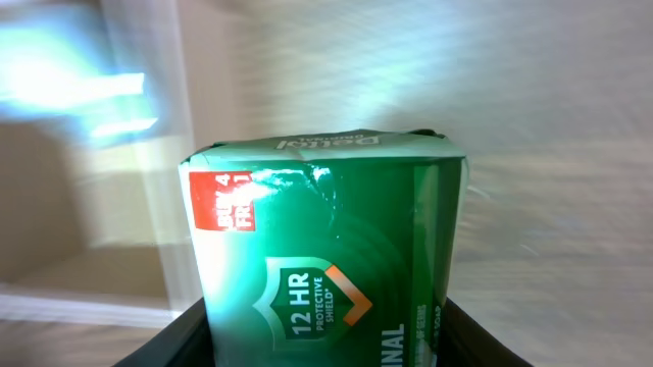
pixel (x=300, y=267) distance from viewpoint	6.2 centimetres
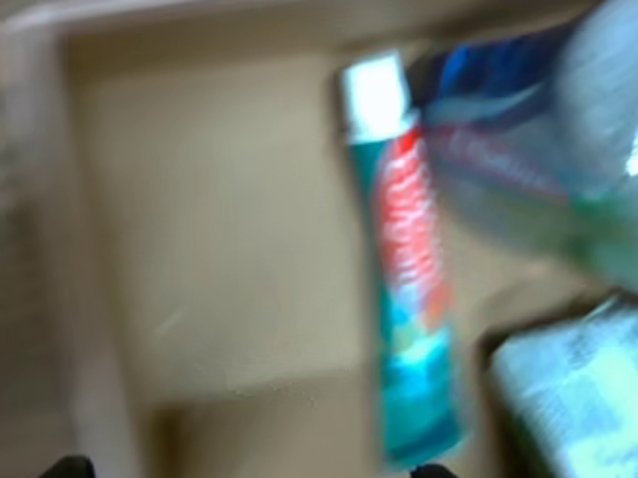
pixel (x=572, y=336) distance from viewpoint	22.8 centimetres
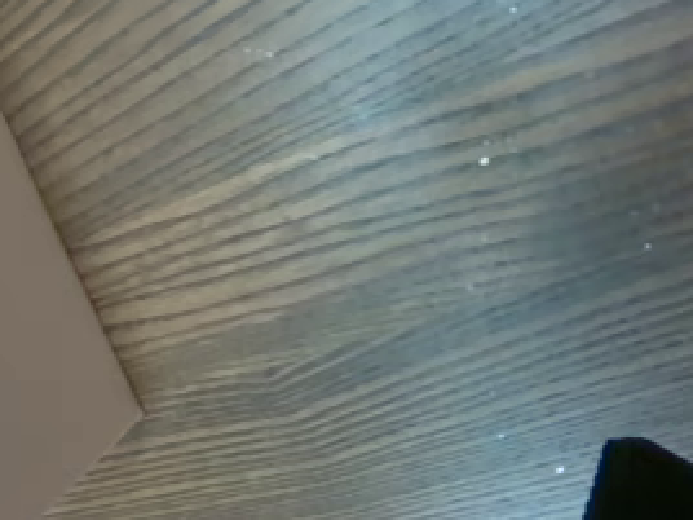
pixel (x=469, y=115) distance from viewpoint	28.3 centimetres
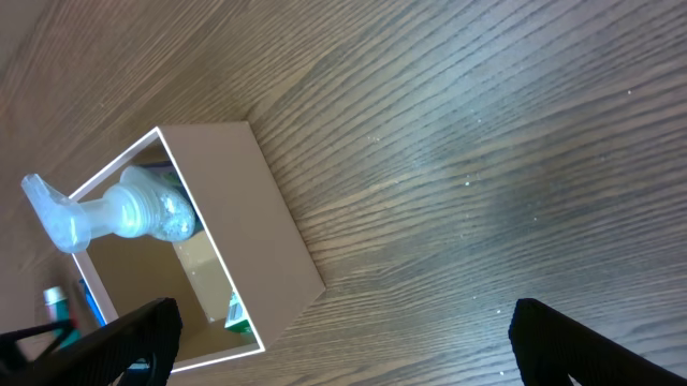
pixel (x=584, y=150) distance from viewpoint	23.7 centimetres
